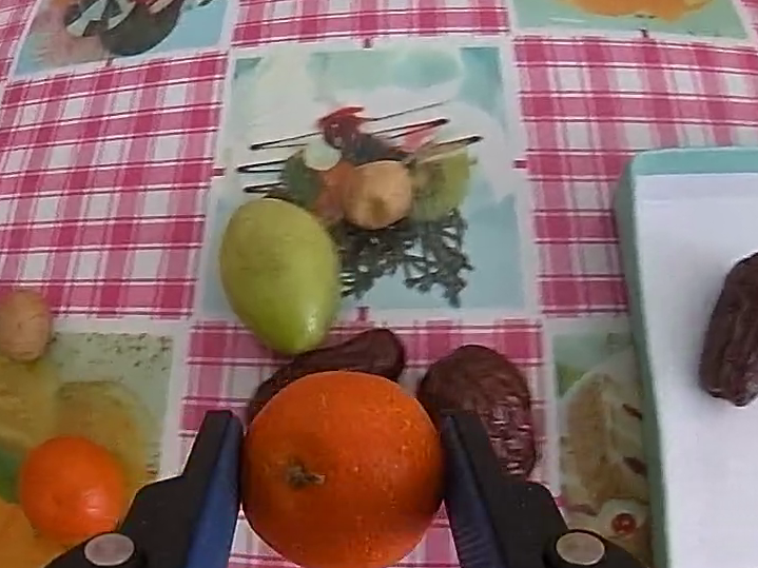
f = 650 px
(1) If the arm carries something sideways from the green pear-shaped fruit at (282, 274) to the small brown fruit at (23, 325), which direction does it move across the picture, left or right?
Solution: Left
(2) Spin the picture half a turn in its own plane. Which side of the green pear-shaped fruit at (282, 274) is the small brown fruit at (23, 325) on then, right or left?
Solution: Right
